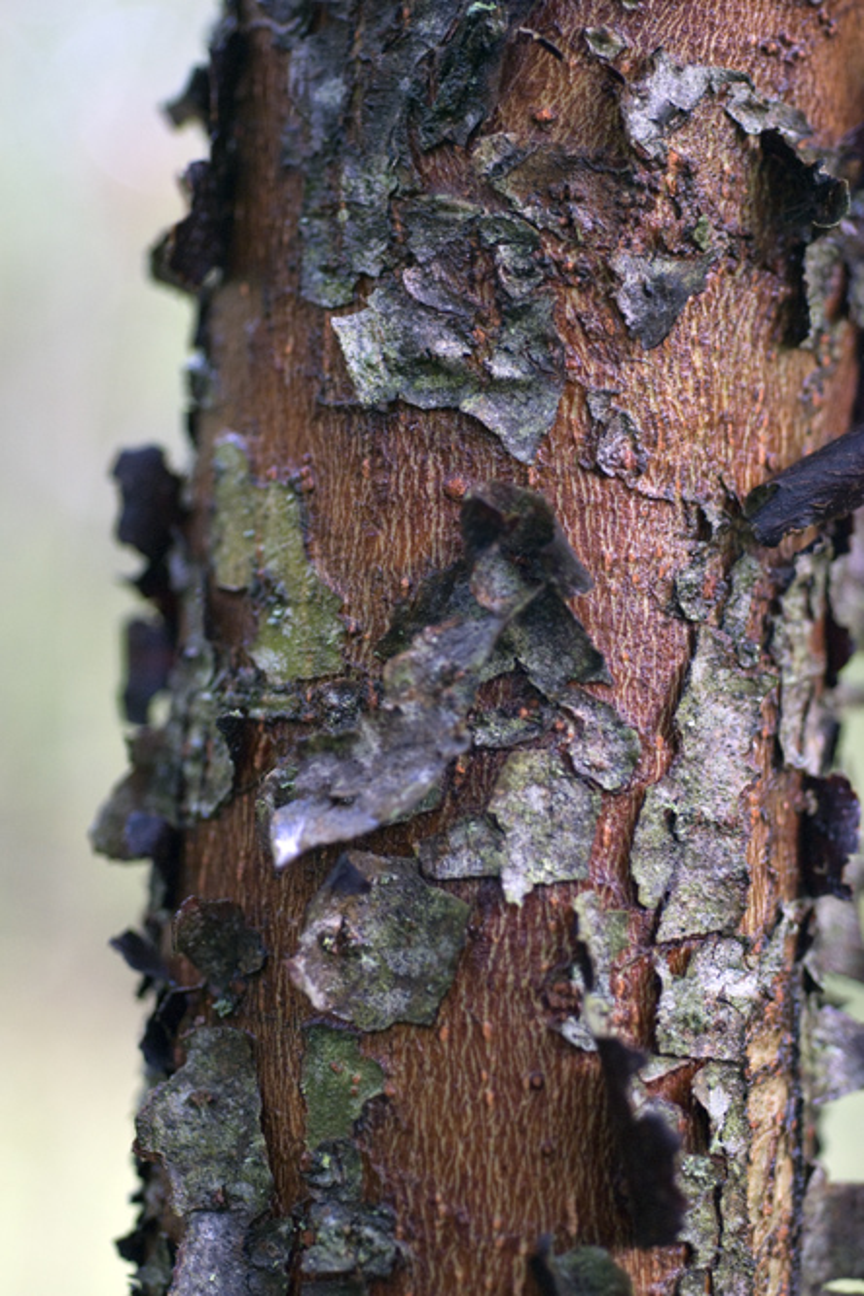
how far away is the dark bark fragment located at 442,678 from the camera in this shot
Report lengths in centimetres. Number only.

17.2

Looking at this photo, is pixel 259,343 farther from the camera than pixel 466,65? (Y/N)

Y

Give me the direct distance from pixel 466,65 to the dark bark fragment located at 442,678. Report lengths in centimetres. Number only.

9.0

